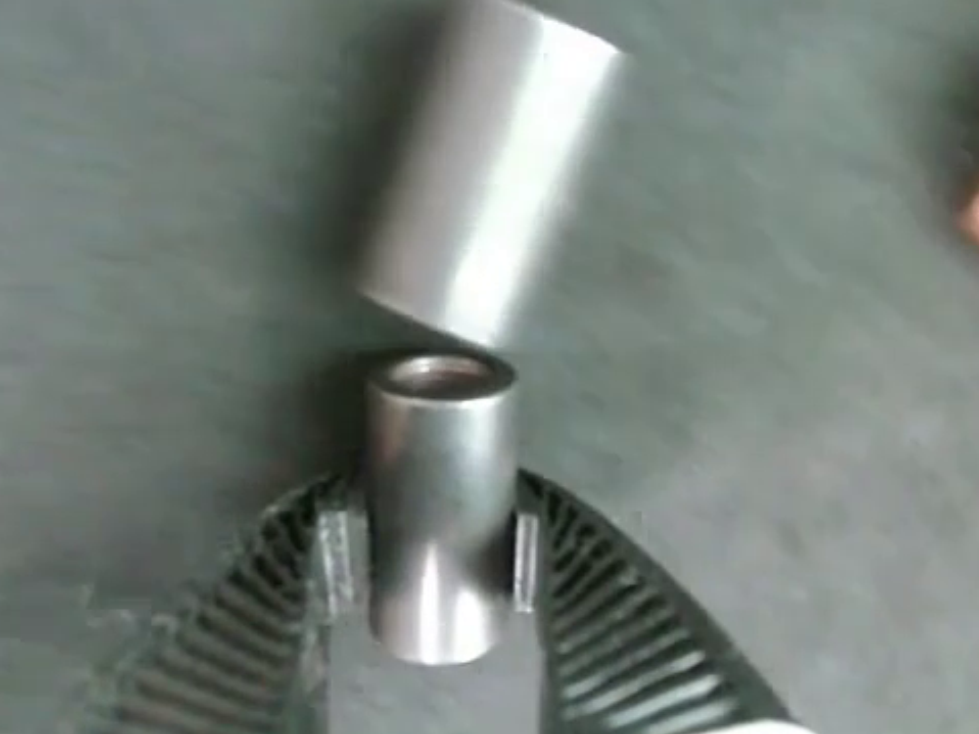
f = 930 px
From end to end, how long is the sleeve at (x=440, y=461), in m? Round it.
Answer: 0.04
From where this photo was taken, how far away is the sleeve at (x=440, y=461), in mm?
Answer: 113
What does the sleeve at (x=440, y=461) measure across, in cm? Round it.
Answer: 2
